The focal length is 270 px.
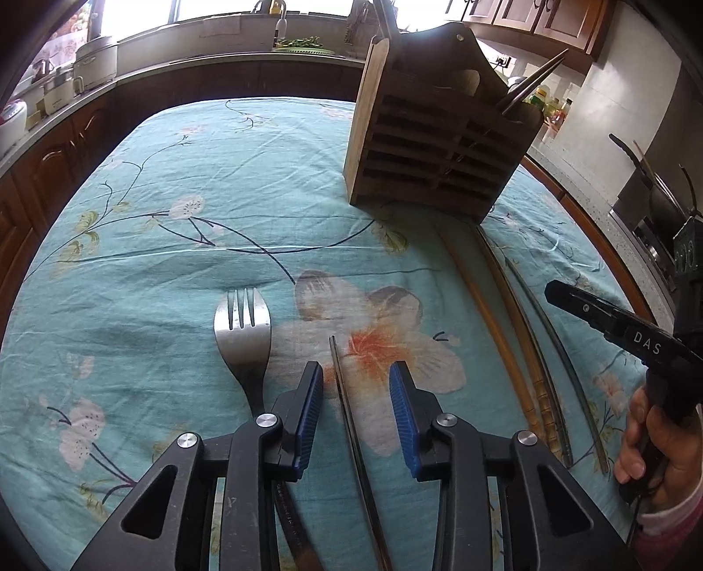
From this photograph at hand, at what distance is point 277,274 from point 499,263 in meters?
0.189

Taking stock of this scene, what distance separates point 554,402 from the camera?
0.480 ft

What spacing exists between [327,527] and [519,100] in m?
0.338

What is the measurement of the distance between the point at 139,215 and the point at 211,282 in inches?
4.28

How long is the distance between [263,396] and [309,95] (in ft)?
4.101

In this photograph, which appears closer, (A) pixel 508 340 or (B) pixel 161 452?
(B) pixel 161 452

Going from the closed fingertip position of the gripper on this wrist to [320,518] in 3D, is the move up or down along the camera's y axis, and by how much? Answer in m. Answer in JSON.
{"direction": "down", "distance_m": 0.060}

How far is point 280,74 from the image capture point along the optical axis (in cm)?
80.4

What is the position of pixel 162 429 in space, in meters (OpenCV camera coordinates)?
(-0.090, 0.060, 0.092)

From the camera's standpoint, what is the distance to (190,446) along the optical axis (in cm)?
5.9

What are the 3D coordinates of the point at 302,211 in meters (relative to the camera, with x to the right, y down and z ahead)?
(-0.041, -0.068, 0.195)

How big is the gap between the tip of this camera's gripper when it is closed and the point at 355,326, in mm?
28

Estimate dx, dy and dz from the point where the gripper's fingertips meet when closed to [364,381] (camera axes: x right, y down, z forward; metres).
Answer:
(0.005, 0.006, 0.002)

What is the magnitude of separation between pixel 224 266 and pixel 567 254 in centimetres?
38.8

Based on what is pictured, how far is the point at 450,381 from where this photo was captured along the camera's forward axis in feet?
0.469

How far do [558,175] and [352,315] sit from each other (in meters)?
0.630

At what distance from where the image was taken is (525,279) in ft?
0.720

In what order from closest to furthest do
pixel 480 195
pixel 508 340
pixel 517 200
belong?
pixel 508 340, pixel 480 195, pixel 517 200

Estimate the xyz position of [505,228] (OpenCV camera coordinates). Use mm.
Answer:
(167, -82, 263)

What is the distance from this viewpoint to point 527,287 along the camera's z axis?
20.9 centimetres

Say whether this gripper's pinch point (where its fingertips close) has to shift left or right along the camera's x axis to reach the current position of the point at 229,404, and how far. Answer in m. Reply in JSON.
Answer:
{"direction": "left", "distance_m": 0.058}

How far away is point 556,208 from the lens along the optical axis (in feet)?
1.246

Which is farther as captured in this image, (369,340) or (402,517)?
(369,340)

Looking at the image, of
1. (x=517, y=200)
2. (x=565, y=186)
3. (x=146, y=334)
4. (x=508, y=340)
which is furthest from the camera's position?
(x=565, y=186)

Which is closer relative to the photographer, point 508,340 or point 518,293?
point 508,340

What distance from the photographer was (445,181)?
207 millimetres

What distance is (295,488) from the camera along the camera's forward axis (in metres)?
0.095
